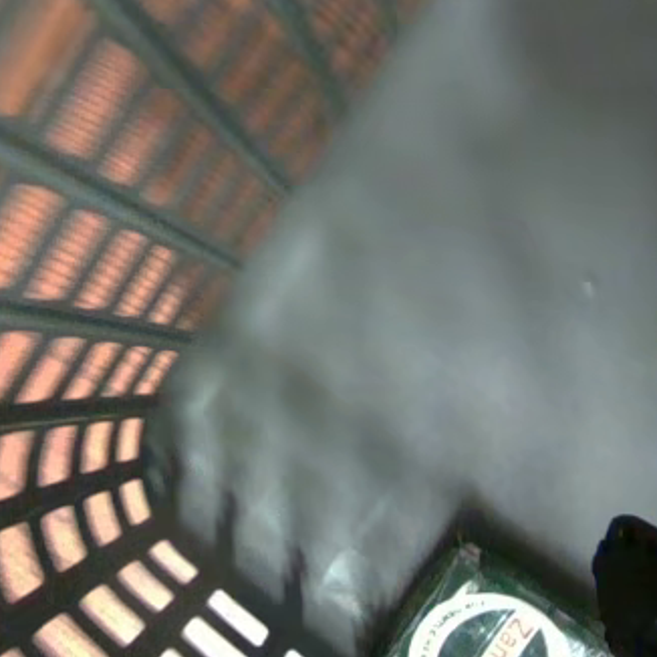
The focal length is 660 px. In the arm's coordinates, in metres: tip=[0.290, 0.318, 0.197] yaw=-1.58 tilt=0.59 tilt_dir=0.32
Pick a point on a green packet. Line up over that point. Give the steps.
Green packet: at (484, 633)
Spot straight below the gripper: (359, 448)
Error right in the picture ≈ 0.046 m
Error up in the picture ≈ -0.061 m
Picture right, in the arm's axes = (cos(yaw), sin(yaw)) = (cos(-1.58), sin(-1.58)) = (-0.009, -1.000)
Picture up, in the arm's axes = (-sin(yaw), cos(yaw)) = (1.000, -0.009)
Move = error right × picture right + error up × picture up = 0.046 × (-0.009, -1.000) + (-0.061) × (1.000, -0.009) = (-0.061, -0.045) m
Goal = tip + move = (0.290, 0.318) + (-0.061, -0.045) = (0.229, 0.273) m
Length of the move = √((-0.061)² + (-0.045)²) = 0.076 m
Lined up to begin with (within 0.02 m)? 0.076 ≥ 0.02, so no
